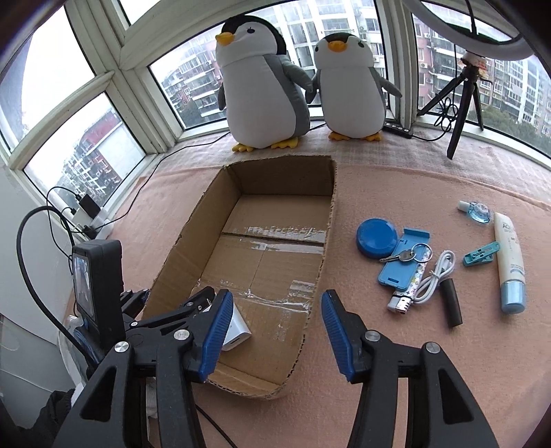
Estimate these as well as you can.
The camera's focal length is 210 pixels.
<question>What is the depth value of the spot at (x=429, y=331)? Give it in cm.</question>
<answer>Roughly 15.9 centimetres.</answer>
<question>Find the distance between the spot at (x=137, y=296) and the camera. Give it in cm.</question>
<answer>Its depth is about 21.2 centimetres.</answer>
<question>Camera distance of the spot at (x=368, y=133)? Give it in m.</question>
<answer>It's roughly 0.338 metres from the lens.</answer>
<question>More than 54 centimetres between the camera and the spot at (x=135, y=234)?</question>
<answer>No.</answer>
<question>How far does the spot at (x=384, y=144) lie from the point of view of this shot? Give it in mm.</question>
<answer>About 337 millimetres.</answer>
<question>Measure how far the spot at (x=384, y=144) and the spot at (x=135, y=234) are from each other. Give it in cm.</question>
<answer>Somewhere around 54.2 centimetres.</answer>
